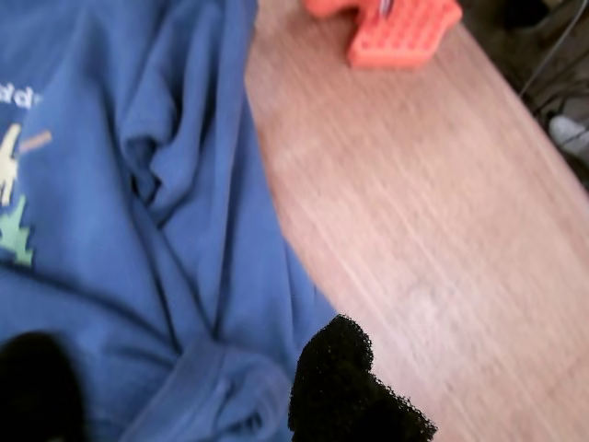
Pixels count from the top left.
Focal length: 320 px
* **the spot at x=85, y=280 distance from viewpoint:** 0.16 m
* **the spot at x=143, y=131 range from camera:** 0.16 m
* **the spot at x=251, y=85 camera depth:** 0.22 m
